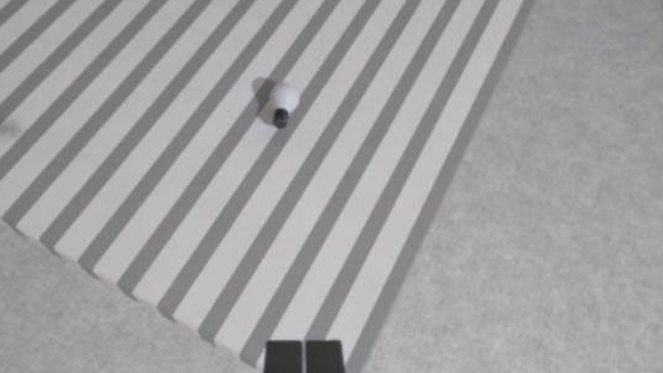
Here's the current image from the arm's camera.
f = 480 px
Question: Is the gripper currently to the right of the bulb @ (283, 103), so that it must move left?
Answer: yes

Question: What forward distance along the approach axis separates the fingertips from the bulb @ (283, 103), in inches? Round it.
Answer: around 11 inches

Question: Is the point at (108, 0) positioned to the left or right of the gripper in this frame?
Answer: left

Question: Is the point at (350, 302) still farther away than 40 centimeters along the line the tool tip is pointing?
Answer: no

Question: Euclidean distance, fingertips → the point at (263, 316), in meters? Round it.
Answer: around 0.21 meters

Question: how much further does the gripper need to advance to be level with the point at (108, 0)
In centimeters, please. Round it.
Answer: around 38 centimeters

